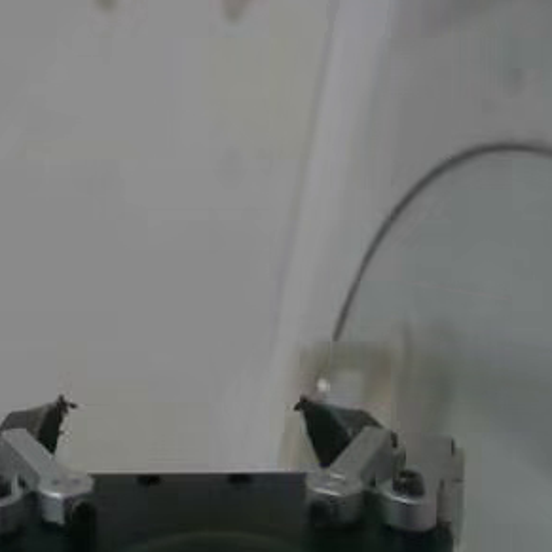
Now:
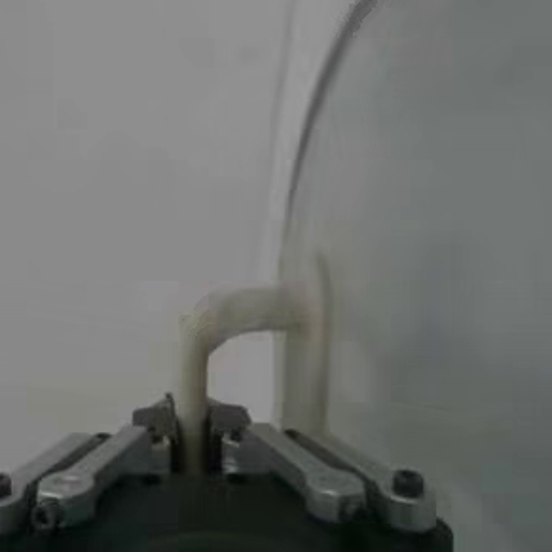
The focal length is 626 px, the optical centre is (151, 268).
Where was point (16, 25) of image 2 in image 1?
[79, 131]
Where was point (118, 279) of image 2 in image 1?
[148, 341]
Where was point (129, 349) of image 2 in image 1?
[154, 401]
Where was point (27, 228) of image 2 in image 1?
[76, 294]
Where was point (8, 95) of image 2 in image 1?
[68, 186]
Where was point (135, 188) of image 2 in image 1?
[167, 266]
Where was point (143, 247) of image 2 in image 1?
[171, 315]
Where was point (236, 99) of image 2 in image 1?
[253, 198]
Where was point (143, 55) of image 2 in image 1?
[179, 159]
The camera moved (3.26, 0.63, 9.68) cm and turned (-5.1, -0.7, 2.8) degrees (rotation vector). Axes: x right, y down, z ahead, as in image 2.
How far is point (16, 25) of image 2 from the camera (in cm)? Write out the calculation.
Same point in image 1: (79, 131)
Lens distortion: small
Corrected for the turn = (79, 131) rotated by (5.1, 0.7, -2.8) degrees = (77, 75)
Parallax in x = 77 − 16 = 61 px
Pixels from centre = 77 − 151 = -74 px
Depth = (focal length × move right − pixels from centre × move ahead) / parallax = (626 × 3.26 − (-74) × 9.68) / 61 = (2040.76 − (-716.32)) / 61 = 2757.08 / 61 = 45.2 cm
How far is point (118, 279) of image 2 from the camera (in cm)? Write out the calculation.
Same point in image 1: (148, 341)
Lens distortion: small
Corrected for the turn = (148, 341) rotated by (5.1, 0.7, -2.8) degrees = (158, 285)
Parallax in x = 158 − 118 = 40 px
Pixels from centre = 158 − 151 = 7 px
Depth = (focal length × move right − pixels from centre × move ahead) / parallax = (626 × 3.26 − 7 × 9.68) / 40 = (2040.76 − 67.76) / 40 = 1973 / 40 = 49.3 cm
